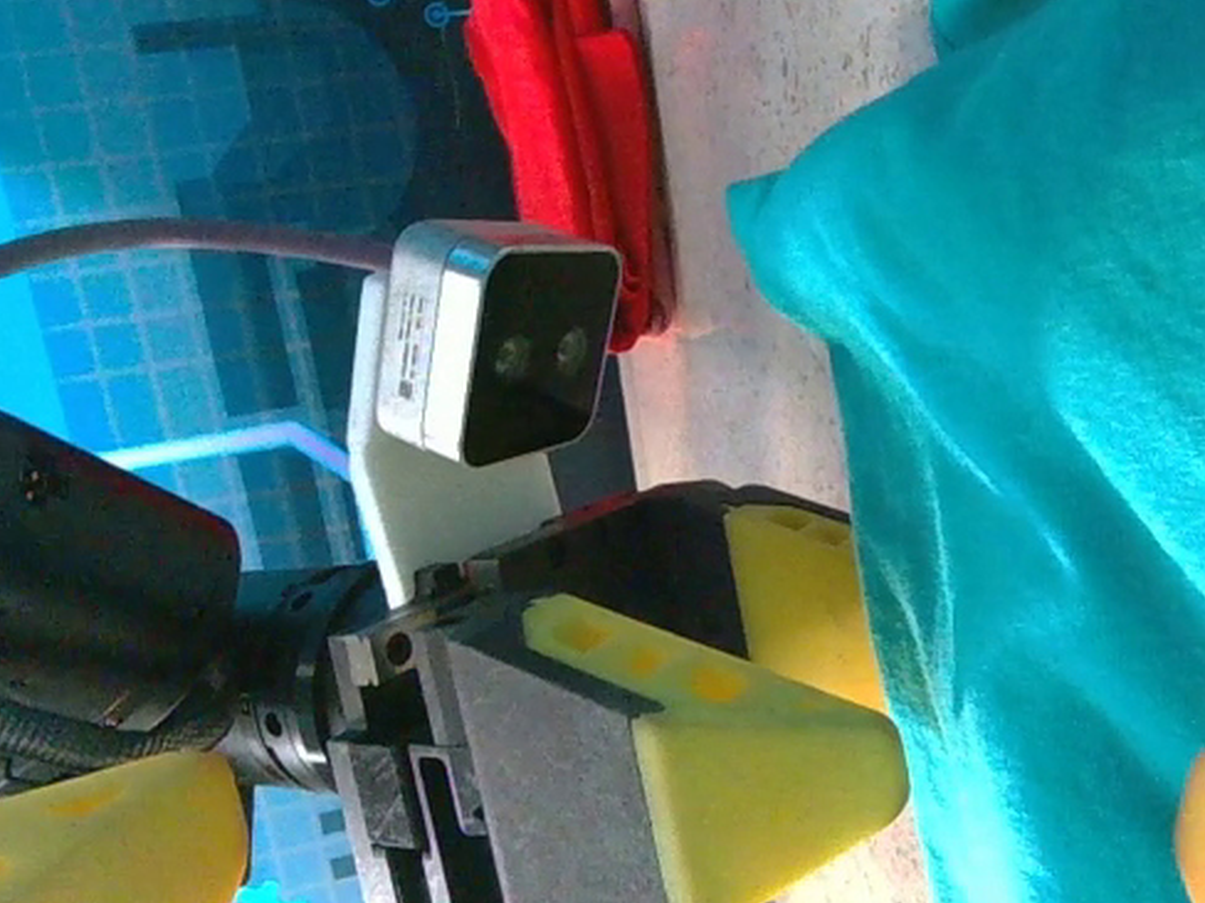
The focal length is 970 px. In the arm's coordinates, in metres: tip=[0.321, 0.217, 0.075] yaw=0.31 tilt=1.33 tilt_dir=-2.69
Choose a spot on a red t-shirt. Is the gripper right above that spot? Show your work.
Red t-shirt: pixel (556, 62)
Going straight down, the gripper lands at: (1111, 708)
Error right in the image ≈ -0.382 m
Error up in the image ≈ -0.015 m (as if seen from straight overhead; perspective puts the point's pixel above the landing spot)
Image right, in the arm's axes = (cos(yaw), sin(yaw)) = (cos(0.31), sin(0.31)) = (0.952, 0.305)
Image up, in the arm's axes = (-sin(yaw), cos(yaw)) = (-0.305, 0.952)
Move = error right × image right + error up × image up = -0.382 × (0.952, 0.305) + (-0.015) × (-0.305, 0.952) = (-0.359, -0.131) m
Target = tip + move = (0.321, 0.217) + (-0.359, -0.131) = (-0.038, 0.086) m
Distance to move = √((-0.359)² + (-0.131)²) = 0.382 m
Lined up (within 0.02 m)? 0.382 ≥ 0.02, so no
